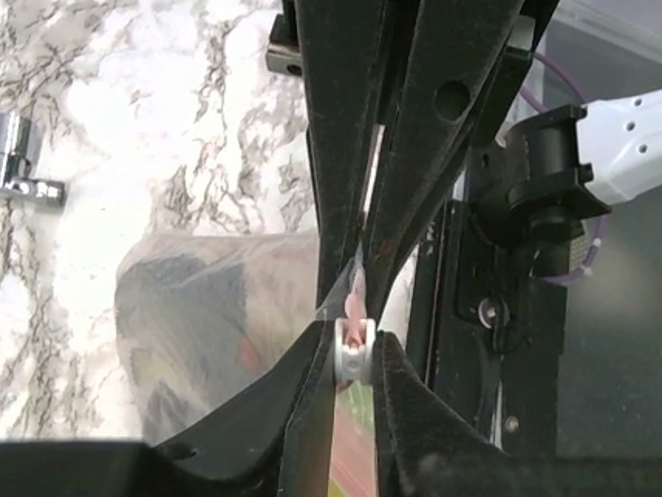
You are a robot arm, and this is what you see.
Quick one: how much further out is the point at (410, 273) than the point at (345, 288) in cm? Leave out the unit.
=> 36.7
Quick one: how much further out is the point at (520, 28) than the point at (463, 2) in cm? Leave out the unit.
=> 3.8
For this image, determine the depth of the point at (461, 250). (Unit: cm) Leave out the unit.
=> 53.3
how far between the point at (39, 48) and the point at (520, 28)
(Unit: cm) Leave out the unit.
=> 44.2
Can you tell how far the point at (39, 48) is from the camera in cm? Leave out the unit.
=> 48.9
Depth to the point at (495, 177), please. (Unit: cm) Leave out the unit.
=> 55.8
